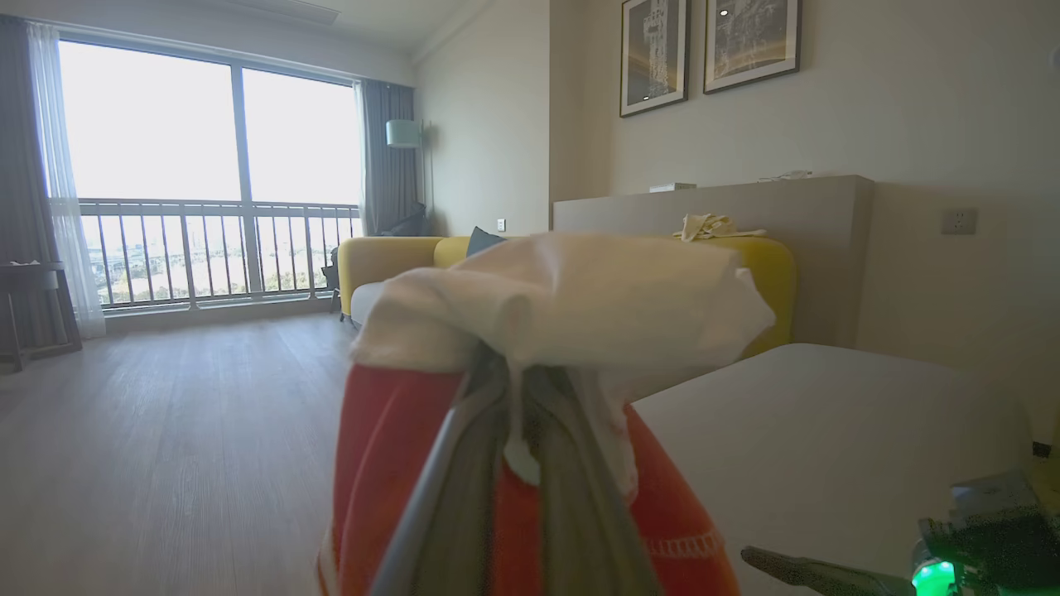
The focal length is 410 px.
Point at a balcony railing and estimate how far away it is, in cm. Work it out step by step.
Location: (178, 251)
Opposite edges: (220, 202), (220, 299)
Apparent span = 299 - 202 = 97 px
Actual span ~ 72.6 cm
Distance from the camera = focal length * actual span / apparent span = 410 * 72.6 / 97 = 306.9 cm
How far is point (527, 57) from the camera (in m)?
2.48
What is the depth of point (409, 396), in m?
0.10
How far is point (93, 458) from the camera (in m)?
1.20
